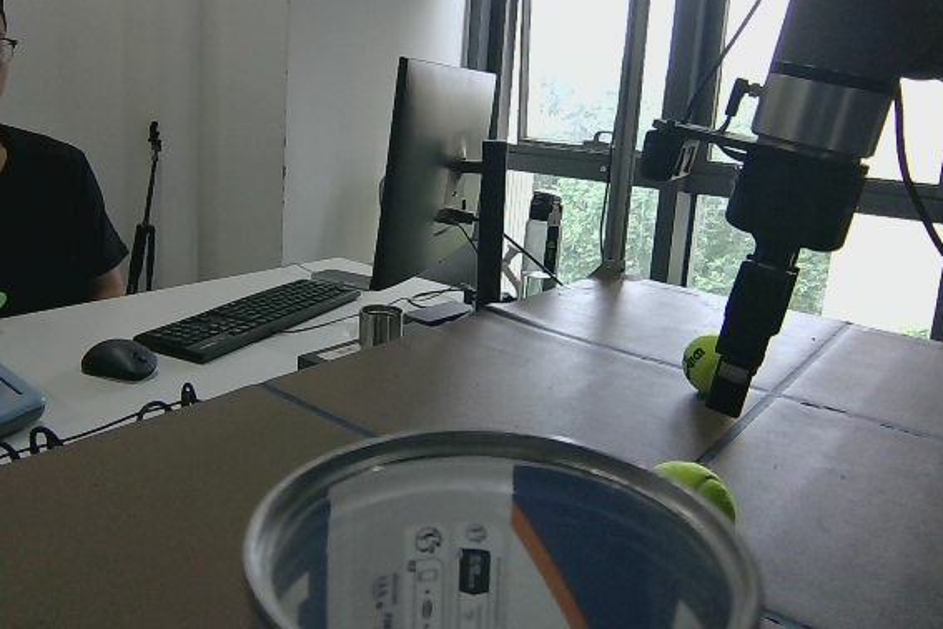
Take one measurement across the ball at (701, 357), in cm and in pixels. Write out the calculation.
Real span: about 6.1 cm
Edge pixels: (701, 336), (701, 393)
Apparent span = 393 - 336 = 57 px
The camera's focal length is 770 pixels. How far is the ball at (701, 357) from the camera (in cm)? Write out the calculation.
Depth = focal length * real span / apparent span = 770 * 6.1 / 57 = 82.4 cm
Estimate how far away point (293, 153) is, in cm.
247.4
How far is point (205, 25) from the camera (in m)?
2.587
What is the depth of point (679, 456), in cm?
69.3
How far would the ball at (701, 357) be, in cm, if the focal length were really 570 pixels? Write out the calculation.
Depth = focal length * real span / apparent span = 570 * 6.1 / 57 = 61.0 cm
